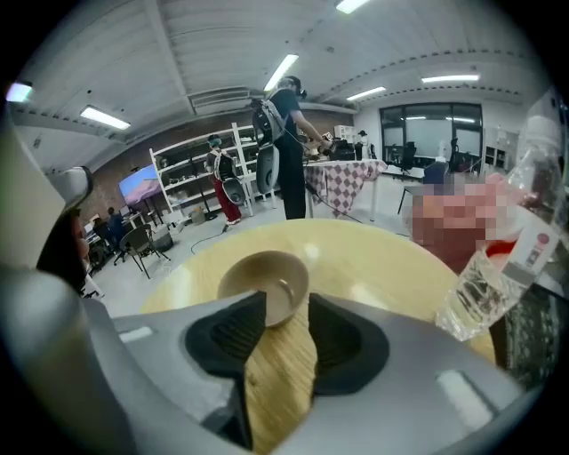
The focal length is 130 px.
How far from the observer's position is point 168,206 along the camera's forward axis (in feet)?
8.705

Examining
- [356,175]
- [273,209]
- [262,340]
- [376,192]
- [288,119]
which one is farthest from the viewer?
[273,209]

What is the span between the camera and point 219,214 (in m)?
2.939

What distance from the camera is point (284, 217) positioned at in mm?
2271

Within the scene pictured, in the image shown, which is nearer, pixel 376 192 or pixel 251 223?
pixel 376 192

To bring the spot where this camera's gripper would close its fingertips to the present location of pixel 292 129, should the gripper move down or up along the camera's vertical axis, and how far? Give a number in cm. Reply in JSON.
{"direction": "up", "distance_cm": 86.0}

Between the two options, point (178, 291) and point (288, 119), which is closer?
point (178, 291)

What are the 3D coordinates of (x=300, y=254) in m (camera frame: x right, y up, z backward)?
(0.028, -0.055, -0.260)

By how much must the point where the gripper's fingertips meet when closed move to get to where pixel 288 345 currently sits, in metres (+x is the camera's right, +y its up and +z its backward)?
(0.009, -0.082, -0.016)

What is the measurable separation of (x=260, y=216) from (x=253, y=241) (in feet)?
7.151

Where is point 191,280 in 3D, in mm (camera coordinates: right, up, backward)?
(-199, -112, -234)

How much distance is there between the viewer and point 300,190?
47.37 inches

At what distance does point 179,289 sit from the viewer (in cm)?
21.4

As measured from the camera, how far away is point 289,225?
36.7 cm

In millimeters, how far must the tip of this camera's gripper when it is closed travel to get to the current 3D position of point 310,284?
105

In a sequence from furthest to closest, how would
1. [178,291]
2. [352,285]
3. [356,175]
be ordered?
[356,175], [178,291], [352,285]

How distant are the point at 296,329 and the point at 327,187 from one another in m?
1.214

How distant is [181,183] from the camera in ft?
7.692

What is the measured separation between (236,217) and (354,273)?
2.369 metres

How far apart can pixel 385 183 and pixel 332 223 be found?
4.045 meters

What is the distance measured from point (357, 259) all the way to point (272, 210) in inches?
97.40

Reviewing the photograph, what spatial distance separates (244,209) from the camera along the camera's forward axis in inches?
115.81

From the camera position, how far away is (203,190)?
285.7 centimetres

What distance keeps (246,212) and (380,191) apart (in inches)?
118.34

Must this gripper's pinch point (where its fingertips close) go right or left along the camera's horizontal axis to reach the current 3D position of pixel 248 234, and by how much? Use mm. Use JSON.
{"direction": "left", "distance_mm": 98}

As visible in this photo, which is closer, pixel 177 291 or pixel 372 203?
pixel 177 291

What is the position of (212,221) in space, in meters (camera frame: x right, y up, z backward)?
(-1.592, 0.108, -2.634)
